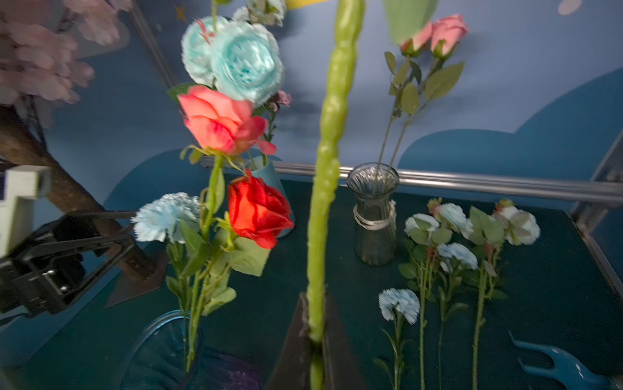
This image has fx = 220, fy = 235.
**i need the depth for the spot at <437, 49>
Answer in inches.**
In this image, the depth of the spot at <437, 49> is roughly 15.2 in.

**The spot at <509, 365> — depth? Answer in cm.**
In this image, the depth of the spot at <509, 365> is roughly 35.2 cm.

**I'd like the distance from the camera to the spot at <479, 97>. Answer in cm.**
The camera is separated from the spot at <479, 97> by 46.4 cm.

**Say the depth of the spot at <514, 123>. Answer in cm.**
The camera is separated from the spot at <514, 123> by 46.4 cm.

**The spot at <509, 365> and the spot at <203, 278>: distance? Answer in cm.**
The distance from the spot at <509, 365> to the spot at <203, 278> is 48.7 cm.

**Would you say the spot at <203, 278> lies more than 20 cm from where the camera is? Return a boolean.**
true

